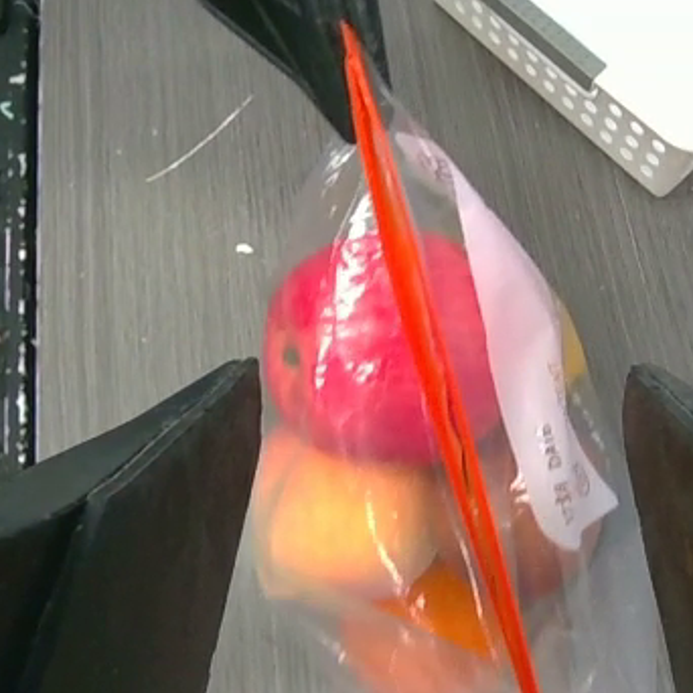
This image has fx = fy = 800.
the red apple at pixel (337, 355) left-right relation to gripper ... Left
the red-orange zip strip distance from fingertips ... 51 mm
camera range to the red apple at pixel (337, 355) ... 223 mm
